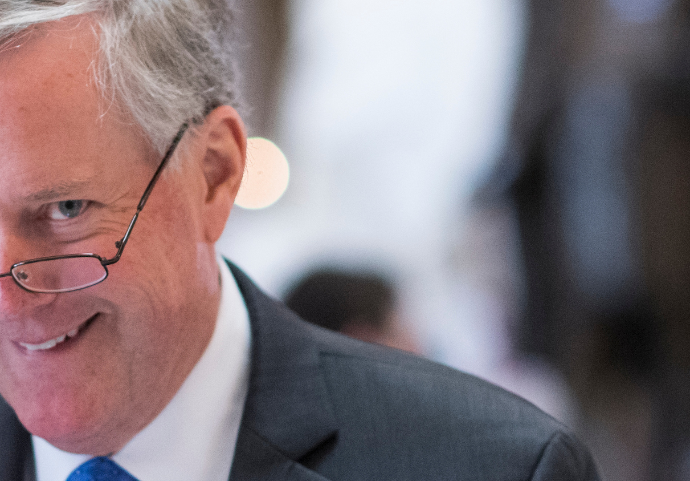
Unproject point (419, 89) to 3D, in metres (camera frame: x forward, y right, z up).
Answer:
(10.90, 0.29, 0.59)

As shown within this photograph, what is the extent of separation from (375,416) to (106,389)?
337 mm

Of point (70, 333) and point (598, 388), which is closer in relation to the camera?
point (70, 333)

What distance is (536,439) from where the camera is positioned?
278cm

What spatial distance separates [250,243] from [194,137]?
6.50 meters

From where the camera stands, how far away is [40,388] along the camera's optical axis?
2734 millimetres

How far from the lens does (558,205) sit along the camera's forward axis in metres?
16.9

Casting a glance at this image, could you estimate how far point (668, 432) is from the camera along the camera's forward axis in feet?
56.9

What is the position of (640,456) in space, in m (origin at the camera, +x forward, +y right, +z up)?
(17.65, 1.88, -1.37)

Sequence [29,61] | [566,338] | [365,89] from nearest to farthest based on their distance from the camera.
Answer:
[29,61], [365,89], [566,338]

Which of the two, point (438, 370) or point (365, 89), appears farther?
point (365, 89)

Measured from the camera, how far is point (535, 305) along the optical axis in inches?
670

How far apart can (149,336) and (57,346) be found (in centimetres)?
10

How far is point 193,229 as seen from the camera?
283 cm

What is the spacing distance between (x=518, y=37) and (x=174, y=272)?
37.5ft

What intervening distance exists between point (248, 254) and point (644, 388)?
8.54 meters

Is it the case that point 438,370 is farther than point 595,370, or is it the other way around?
point 595,370

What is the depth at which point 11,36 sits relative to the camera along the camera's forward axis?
257 centimetres

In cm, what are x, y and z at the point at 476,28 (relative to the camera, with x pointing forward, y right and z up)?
(1136, 54, 86)

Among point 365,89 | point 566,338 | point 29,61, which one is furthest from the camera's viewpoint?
point 566,338

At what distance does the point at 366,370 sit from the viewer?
10.0 ft

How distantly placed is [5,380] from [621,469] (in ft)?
47.2

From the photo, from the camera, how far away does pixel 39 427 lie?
2.75 metres
